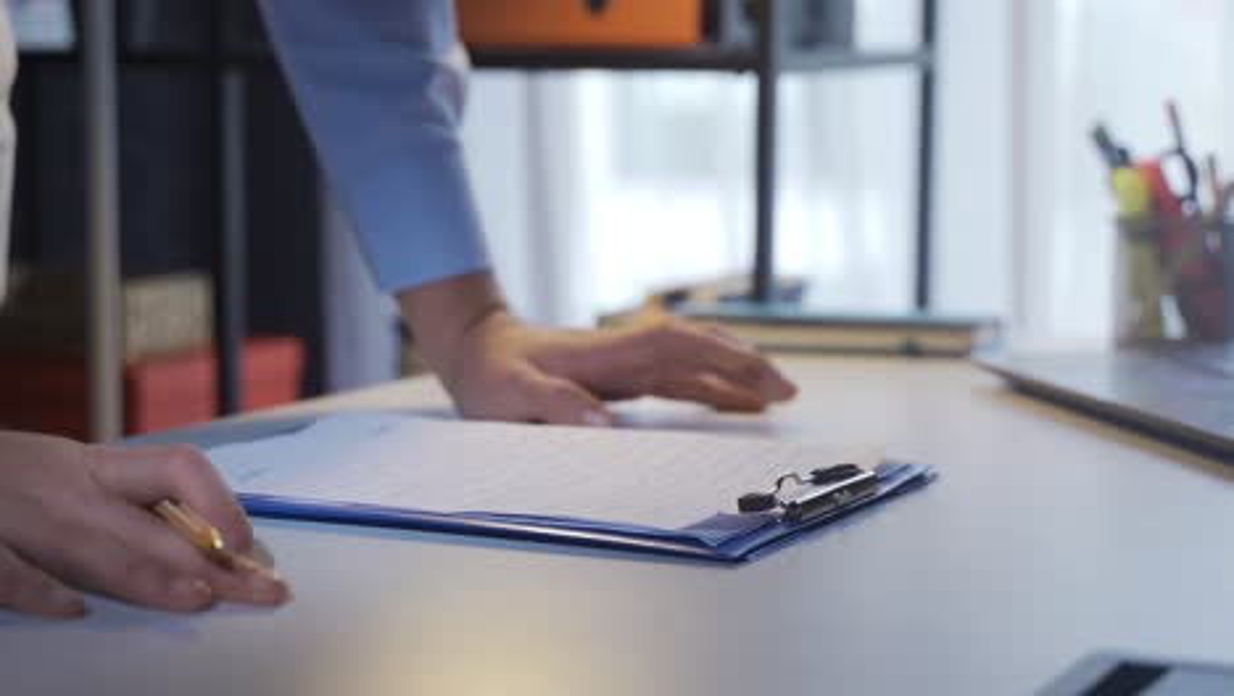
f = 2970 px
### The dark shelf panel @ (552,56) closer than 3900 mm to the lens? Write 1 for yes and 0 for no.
1

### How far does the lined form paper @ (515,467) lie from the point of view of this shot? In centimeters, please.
Approximately 139.4 cm.

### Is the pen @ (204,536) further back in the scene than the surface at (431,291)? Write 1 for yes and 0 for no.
0

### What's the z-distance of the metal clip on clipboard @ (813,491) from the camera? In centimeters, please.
132.2 cm.

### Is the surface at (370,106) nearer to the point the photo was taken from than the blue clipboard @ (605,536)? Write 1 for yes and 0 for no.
0

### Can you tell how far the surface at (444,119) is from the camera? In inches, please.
It's roughly 71.9 in from the lens.

